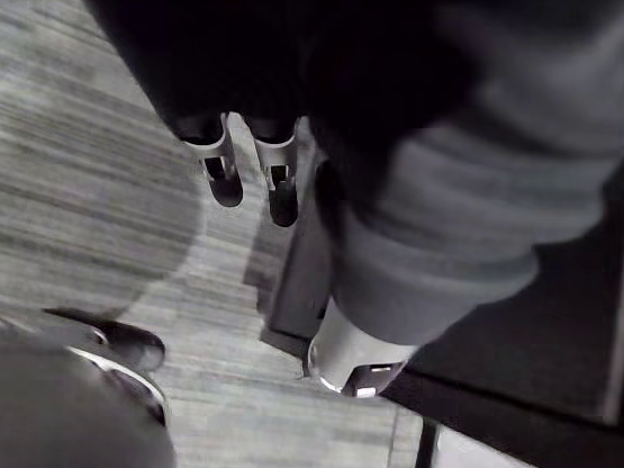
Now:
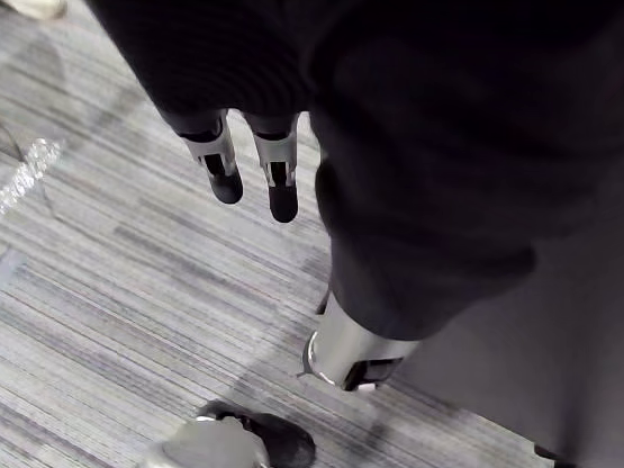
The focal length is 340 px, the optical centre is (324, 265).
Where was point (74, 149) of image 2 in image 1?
out of view
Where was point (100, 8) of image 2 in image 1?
on the gripper
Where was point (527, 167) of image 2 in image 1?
on the gripper
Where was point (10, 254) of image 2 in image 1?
out of view
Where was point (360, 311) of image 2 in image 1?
on the gripper
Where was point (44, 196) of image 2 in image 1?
out of view
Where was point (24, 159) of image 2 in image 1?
out of view
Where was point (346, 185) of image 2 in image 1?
on the gripper
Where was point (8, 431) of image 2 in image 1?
out of view
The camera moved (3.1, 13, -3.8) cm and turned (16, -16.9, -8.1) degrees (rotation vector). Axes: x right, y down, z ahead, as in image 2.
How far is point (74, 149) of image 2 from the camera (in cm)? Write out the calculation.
Match in image 1: out of view, so can't triangulate
Depth ≈ 65.2 cm
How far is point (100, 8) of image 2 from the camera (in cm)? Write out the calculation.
Match in image 1: it moves with the camera, so can't triangulate
Depth ≈ 7.2 cm
